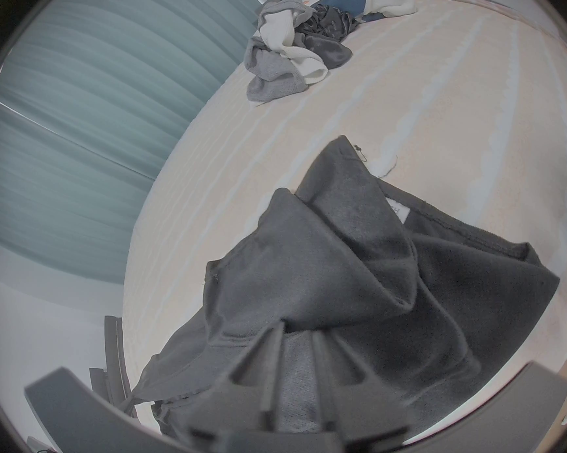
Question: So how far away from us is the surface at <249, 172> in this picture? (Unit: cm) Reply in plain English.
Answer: Roughly 23.1 cm.

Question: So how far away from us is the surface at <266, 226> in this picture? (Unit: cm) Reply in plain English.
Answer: Roughly 17.6 cm.

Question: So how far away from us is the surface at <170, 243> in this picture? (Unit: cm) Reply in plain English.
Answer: Roughly 36.3 cm.

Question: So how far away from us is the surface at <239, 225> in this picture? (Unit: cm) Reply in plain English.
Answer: Roughly 20.4 cm.

